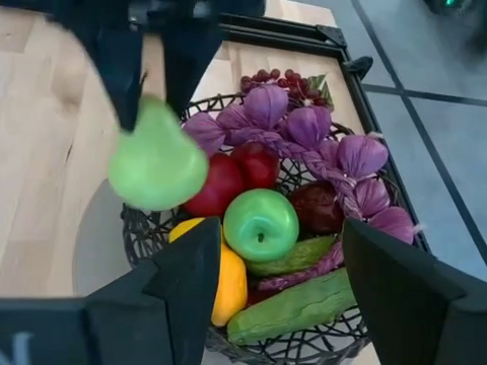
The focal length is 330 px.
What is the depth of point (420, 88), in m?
2.306
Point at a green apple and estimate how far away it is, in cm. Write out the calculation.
Position in the image: (262, 223)
Endpoints: (261, 189), (261, 262)
Apparent size = 262 - 189 = 73 px
Real size: about 7.7 cm
Depth = focal length * real size / apparent size = 330 * 7.7 / 73 = 34.8 cm
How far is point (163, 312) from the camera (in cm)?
6.4
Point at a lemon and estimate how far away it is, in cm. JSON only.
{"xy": [227, 287], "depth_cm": 31.4}
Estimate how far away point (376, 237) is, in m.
0.087
